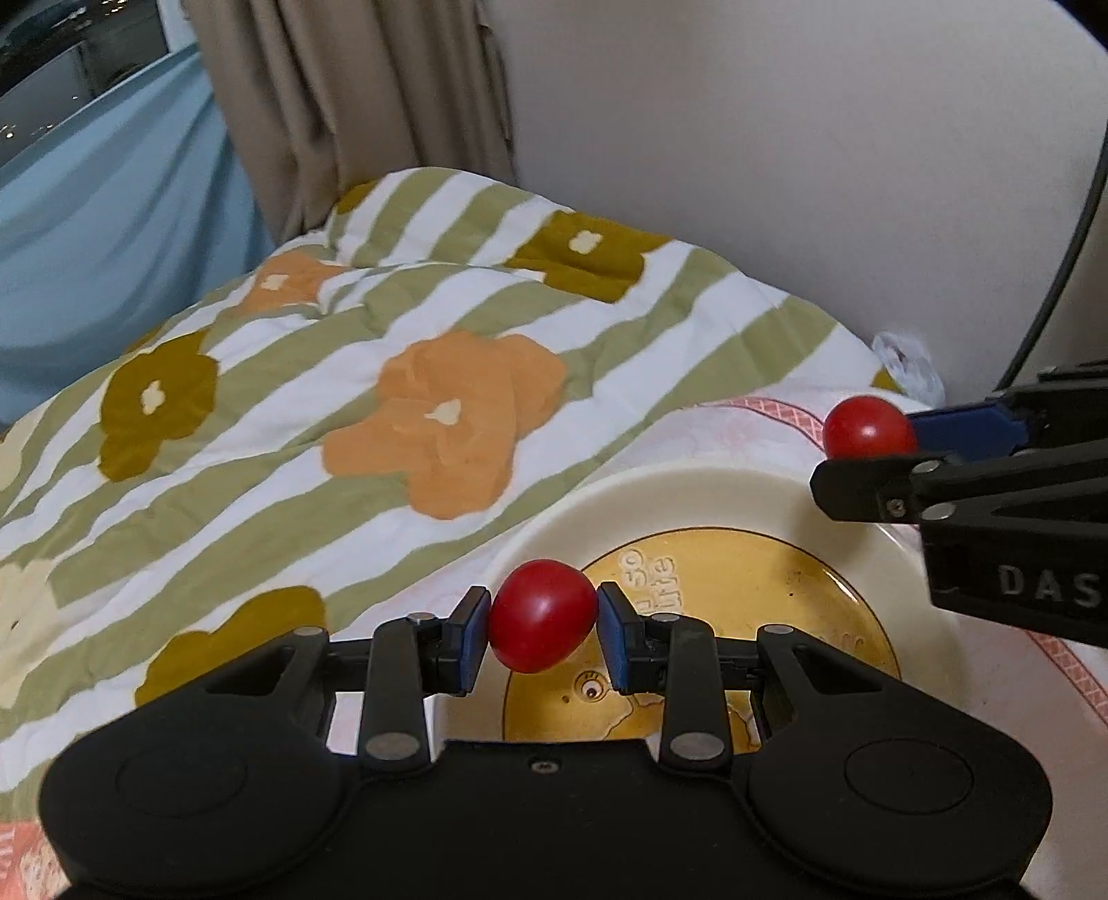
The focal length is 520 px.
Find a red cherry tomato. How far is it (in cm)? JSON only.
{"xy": [544, 625], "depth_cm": 13.8}
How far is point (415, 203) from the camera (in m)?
0.81
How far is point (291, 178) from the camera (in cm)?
83.7
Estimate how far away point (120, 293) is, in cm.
84.4
